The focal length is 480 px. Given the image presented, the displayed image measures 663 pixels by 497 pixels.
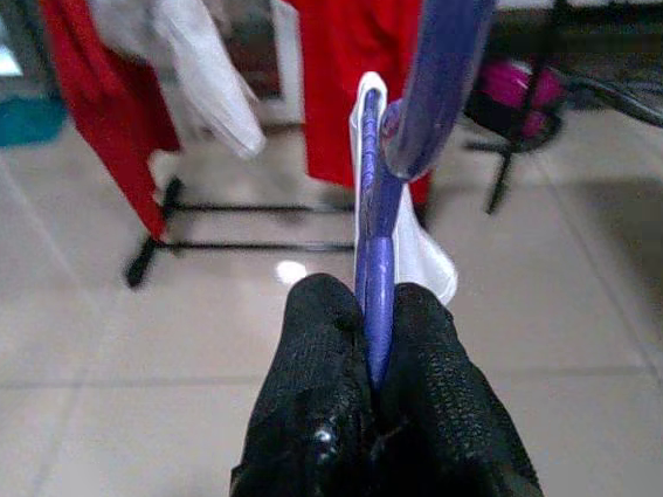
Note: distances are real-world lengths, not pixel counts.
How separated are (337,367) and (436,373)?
14 mm

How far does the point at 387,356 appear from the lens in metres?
0.073

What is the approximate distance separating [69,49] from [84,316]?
562mm

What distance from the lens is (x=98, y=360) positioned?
2.990 ft

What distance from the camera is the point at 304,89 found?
913 millimetres

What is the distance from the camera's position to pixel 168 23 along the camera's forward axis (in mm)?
668

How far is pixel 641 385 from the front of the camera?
0.842m

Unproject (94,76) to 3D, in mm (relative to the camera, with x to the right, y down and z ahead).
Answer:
(-352, -254, 684)

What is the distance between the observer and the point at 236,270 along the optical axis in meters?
1.044

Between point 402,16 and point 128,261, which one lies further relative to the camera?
point 128,261

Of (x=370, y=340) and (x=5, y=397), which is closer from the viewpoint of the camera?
(x=370, y=340)

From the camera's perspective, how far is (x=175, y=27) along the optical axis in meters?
0.660

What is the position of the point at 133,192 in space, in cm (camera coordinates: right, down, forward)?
(-36.6, -10.3, 85.4)

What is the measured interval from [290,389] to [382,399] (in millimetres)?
15

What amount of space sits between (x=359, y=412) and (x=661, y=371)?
3.330 ft

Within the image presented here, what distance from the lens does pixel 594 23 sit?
33.37 inches

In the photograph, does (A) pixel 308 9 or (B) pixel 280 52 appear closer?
(A) pixel 308 9
